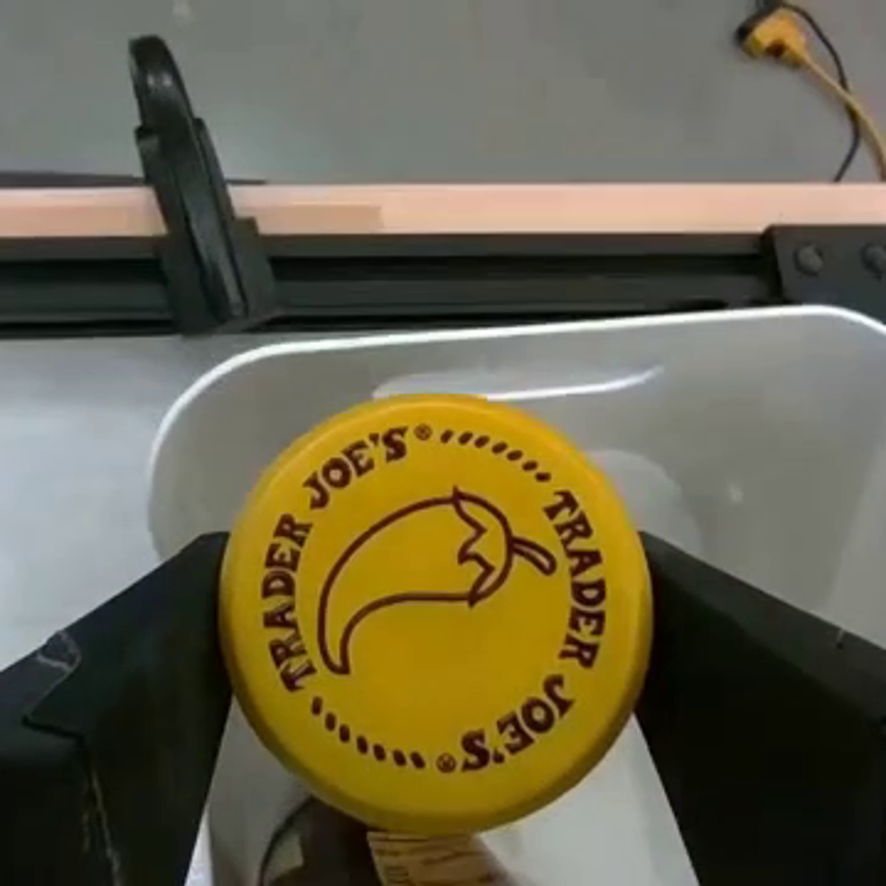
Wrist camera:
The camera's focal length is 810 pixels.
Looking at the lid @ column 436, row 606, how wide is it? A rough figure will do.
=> Looks like 5 centimetres.
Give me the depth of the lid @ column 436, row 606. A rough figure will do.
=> About 8 centimetres from the camera.
